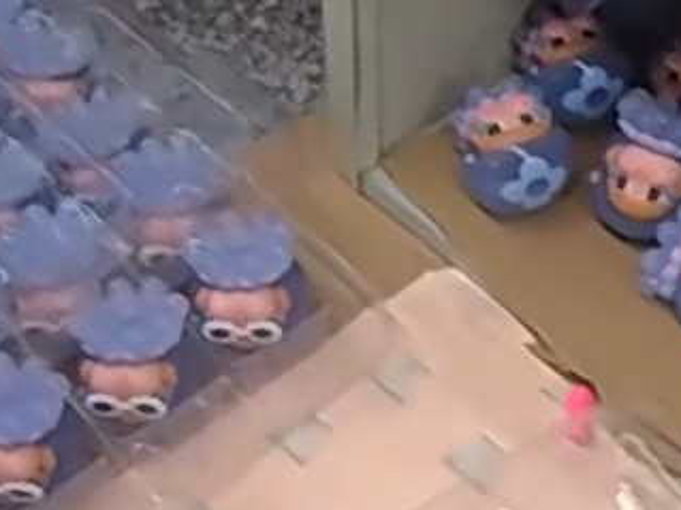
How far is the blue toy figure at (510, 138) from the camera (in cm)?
51.0
